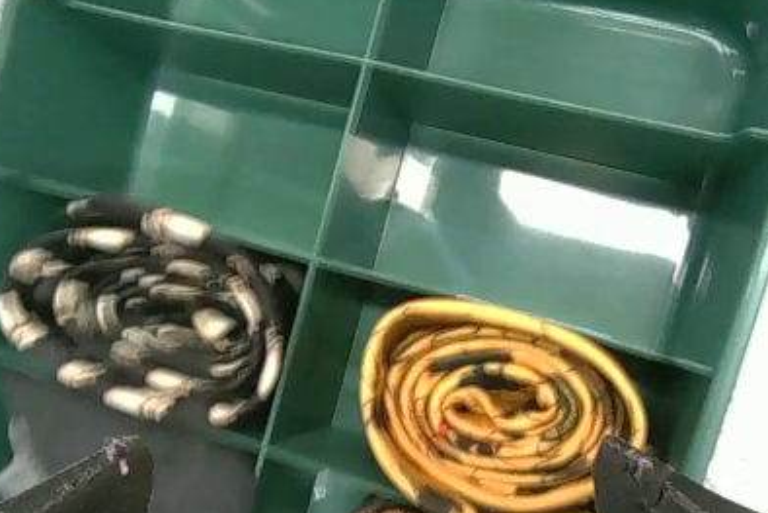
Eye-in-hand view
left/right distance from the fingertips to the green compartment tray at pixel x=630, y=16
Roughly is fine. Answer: Close to 9 centimetres to the right.
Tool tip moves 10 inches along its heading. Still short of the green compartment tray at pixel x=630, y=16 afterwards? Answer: no
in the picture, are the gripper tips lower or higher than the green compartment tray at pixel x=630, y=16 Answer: In the picture, the gripper tips appear lower than the green compartment tray at pixel x=630, y=16.
